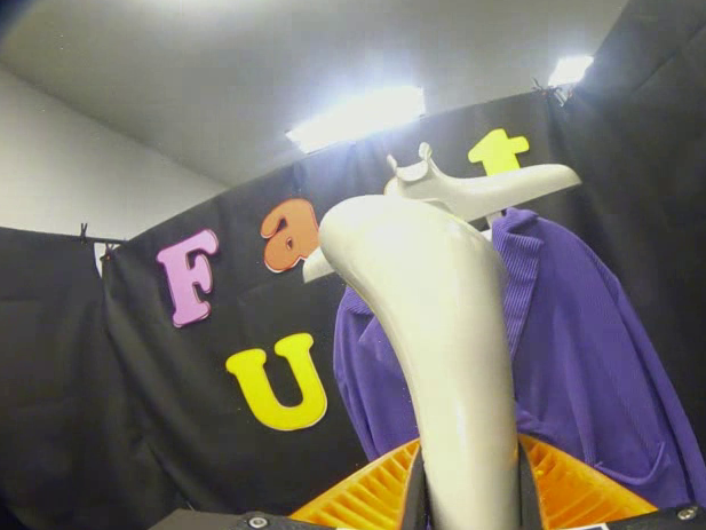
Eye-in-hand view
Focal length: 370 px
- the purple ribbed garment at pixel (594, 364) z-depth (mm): 323
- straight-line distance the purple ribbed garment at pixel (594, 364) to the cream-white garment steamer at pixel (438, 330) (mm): 319
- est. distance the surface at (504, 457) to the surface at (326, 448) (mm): 1039
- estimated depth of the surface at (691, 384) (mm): 628
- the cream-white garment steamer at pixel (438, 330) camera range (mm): 116
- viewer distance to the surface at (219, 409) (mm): 1056
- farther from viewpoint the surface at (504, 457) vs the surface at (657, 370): surface at (657, 370)
